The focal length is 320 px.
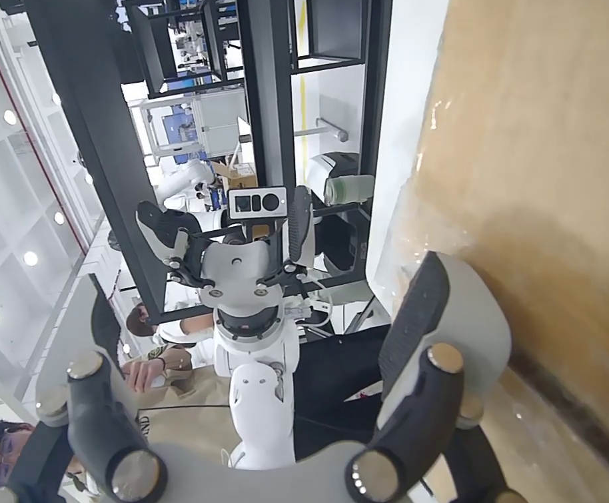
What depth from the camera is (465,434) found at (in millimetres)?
80

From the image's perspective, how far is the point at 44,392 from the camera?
0.235 feet

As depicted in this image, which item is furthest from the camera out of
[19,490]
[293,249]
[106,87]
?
[106,87]

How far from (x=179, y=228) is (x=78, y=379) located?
0.19 m

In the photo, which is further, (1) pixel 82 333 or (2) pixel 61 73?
(2) pixel 61 73

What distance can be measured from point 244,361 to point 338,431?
62.1cm

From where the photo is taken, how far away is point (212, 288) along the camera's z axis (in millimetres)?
262

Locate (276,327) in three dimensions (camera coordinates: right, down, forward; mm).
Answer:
(-29, 81, 334)

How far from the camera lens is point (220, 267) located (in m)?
0.27

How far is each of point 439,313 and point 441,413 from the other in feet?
0.07

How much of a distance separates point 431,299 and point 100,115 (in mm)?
635

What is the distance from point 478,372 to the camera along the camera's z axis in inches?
3.11

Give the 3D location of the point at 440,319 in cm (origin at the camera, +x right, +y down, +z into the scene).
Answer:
(3.3, 1.7, 8.0)

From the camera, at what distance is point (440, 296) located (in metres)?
0.08

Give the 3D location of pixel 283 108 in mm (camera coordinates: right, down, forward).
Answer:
(-36, -243, 546)

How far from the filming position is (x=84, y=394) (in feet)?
0.22

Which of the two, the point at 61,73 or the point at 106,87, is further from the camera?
the point at 106,87

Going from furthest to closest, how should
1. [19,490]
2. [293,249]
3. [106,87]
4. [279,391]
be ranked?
[106,87] → [279,391] → [293,249] → [19,490]

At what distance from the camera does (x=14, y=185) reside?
3.92 m

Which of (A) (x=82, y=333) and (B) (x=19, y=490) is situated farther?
(A) (x=82, y=333)

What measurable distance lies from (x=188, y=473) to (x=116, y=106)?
0.74 m

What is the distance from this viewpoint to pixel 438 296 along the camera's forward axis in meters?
0.09
